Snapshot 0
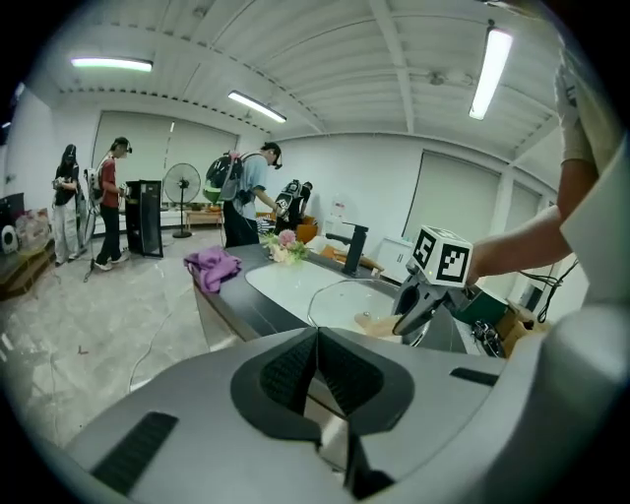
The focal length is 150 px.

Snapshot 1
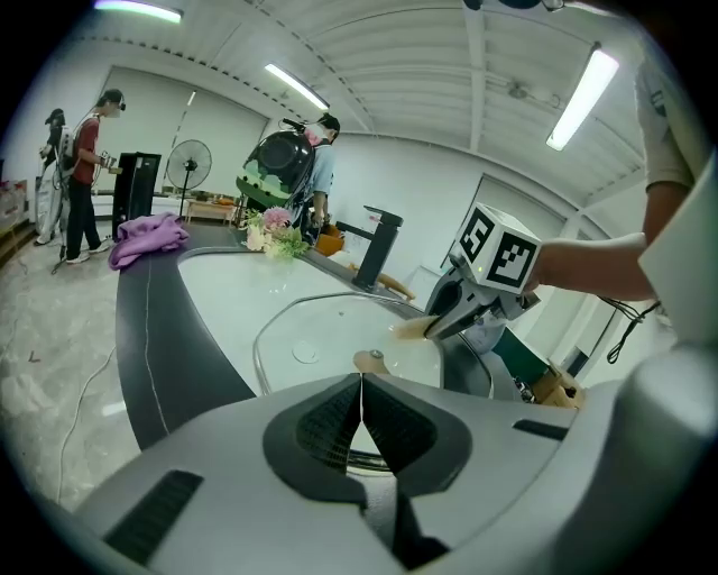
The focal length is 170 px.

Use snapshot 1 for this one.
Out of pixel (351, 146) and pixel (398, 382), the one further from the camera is pixel (351, 146).
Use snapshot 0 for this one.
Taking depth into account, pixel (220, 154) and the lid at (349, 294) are 4.58 meters apart.
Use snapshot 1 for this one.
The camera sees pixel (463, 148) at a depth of 1.95 meters.
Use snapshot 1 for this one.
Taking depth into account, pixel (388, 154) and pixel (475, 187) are 1.64 meters apart.
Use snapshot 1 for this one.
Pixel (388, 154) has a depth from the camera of 2.63 meters.
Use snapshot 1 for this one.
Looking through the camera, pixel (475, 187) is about 2.16 meters away.
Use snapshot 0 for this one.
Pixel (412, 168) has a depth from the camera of 2.28 meters.
